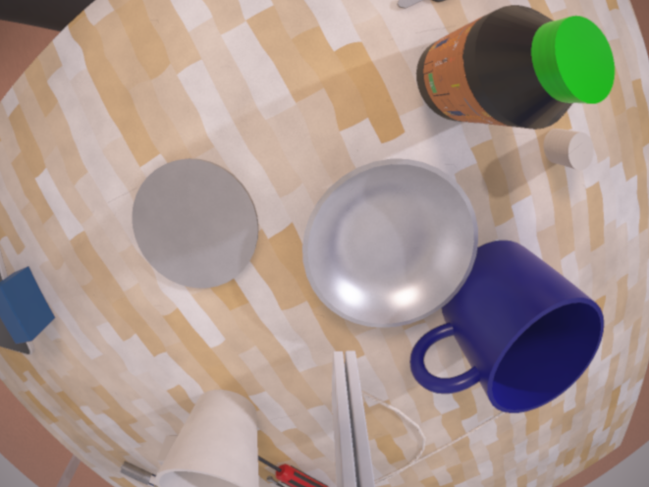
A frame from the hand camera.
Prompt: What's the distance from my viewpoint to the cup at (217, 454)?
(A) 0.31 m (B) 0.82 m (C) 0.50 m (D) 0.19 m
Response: (D) 0.19 m

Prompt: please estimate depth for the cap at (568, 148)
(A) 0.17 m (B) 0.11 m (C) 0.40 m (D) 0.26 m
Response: (A) 0.17 m

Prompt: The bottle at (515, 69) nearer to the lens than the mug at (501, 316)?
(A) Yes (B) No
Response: (A) Yes

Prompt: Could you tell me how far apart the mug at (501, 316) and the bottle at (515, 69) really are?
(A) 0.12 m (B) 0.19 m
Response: (A) 0.12 m

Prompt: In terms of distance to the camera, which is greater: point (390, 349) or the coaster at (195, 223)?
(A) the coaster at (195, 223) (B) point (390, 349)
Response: (B) point (390, 349)

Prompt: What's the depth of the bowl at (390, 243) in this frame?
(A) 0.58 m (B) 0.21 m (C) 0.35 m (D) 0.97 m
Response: (B) 0.21 m

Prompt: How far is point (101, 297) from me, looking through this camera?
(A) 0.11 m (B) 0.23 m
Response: (B) 0.23 m

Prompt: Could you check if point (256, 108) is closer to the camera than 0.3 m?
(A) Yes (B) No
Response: (A) Yes

